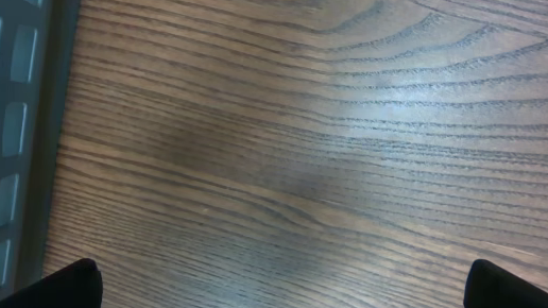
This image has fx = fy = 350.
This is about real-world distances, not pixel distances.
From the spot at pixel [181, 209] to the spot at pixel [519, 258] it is twenty-one centimetres.
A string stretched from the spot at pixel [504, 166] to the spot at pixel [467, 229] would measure four centimetres.
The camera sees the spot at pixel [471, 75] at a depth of nineteen centimetres.
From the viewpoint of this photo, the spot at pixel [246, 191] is twenty-one centimetres away.
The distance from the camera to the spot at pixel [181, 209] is twenty-two centimetres.
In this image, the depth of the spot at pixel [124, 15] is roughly twenty-one centimetres.
